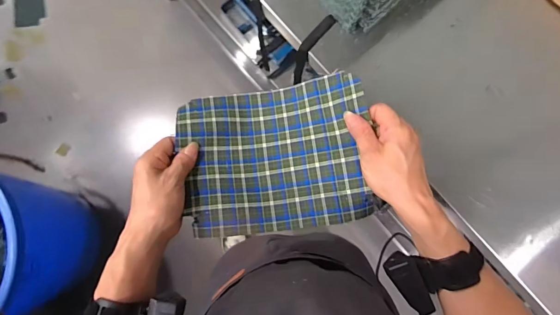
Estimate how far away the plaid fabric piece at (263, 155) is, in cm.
43.8
